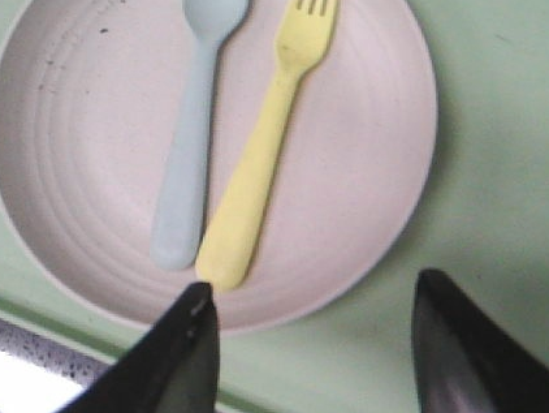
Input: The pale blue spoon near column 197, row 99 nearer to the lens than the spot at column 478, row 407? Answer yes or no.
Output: no
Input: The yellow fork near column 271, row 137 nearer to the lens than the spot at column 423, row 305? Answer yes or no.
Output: no
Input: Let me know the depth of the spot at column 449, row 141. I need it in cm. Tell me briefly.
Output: Looking through the camera, the spot at column 449, row 141 is about 29.5cm away.
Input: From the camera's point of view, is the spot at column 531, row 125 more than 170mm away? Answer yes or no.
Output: yes
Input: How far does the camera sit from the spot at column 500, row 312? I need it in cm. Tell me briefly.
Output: From where the picture was taken, the spot at column 500, row 312 is about 28.0cm away.
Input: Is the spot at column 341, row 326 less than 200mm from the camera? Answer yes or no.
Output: no
